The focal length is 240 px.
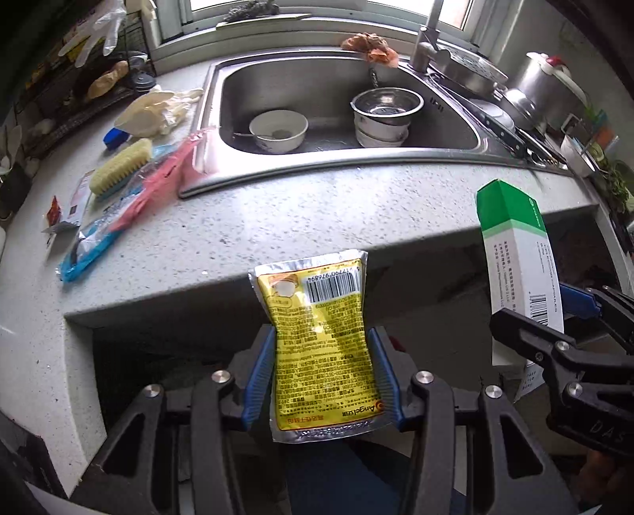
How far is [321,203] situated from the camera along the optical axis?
0.200 meters

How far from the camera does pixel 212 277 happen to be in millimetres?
168

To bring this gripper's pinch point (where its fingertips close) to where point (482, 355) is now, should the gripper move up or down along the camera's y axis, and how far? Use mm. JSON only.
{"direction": "down", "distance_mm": 364}

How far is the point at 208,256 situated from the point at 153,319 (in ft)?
0.310

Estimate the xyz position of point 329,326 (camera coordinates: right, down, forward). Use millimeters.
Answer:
(4, 26, 101)

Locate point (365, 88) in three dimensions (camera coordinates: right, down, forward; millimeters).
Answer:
(109, -431, 465)

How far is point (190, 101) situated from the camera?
10.00 inches

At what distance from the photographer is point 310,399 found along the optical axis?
3.46 inches

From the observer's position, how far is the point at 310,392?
8.9 centimetres

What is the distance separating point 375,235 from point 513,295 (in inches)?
4.55

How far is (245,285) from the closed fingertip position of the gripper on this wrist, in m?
0.079

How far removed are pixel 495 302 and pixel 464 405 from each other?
0.099 metres

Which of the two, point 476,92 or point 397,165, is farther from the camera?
point 476,92

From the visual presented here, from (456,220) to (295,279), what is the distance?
0.587 feet

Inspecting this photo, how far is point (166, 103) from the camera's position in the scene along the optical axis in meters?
0.209

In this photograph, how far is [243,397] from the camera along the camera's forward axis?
6.5cm

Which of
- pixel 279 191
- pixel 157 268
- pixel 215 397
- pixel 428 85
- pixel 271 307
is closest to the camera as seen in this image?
pixel 215 397

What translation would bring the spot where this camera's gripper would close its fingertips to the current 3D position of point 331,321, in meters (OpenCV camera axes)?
(0.005, -0.011, -0.029)

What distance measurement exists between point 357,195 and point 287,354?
0.156 m

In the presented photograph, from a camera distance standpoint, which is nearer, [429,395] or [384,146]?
[429,395]

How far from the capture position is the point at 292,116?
18.68 inches

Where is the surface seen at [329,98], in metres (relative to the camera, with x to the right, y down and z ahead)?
(0.021, -0.402, 0.479)

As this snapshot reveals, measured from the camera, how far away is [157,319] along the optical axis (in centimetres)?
19.2

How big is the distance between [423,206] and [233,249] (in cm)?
17.0

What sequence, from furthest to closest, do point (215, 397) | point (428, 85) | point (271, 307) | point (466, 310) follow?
point (466, 310) → point (428, 85) → point (271, 307) → point (215, 397)

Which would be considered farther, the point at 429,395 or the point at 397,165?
the point at 397,165

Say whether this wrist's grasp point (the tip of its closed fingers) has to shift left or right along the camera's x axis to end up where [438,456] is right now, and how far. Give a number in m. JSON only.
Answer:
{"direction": "right", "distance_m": 0.028}
